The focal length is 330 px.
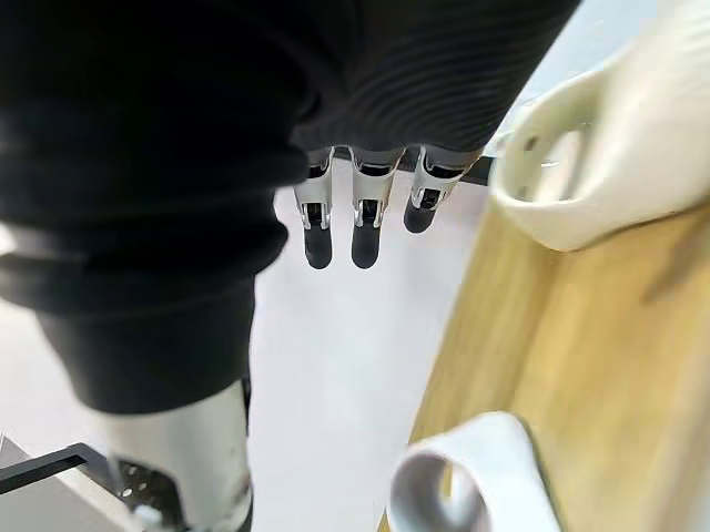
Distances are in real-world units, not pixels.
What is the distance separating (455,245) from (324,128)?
1.097ft

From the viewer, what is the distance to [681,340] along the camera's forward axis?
123 mm

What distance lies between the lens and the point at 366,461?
0.400 m

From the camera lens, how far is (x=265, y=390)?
0.455 meters

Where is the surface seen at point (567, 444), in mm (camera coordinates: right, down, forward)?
(107, 79, 160)

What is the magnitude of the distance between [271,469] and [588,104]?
0.493 m

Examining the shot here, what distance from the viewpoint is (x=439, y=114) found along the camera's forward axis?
0.069m

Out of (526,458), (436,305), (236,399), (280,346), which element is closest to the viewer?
(236,399)

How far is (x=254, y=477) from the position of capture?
456 millimetres

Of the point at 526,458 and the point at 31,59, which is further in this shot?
the point at 526,458

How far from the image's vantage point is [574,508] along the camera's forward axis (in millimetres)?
145

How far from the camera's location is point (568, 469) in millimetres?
155

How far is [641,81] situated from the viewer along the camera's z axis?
11.6cm

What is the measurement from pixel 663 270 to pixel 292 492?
0.455m

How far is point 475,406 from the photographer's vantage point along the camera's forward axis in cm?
31.3

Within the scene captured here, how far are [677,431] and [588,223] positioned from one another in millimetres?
96

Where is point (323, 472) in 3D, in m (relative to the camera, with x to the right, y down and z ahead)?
(-0.027, 0.243, 0.421)

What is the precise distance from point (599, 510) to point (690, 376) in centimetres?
6.4

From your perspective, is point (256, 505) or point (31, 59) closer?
point (31, 59)

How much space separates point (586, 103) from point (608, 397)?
138 mm

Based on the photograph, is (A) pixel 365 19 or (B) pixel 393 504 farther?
(B) pixel 393 504

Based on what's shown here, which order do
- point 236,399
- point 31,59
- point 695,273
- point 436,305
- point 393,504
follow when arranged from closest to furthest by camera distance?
1. point 31,59
2. point 236,399
3. point 695,273
4. point 393,504
5. point 436,305

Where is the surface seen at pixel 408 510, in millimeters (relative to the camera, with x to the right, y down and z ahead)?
(46, 165, 239)
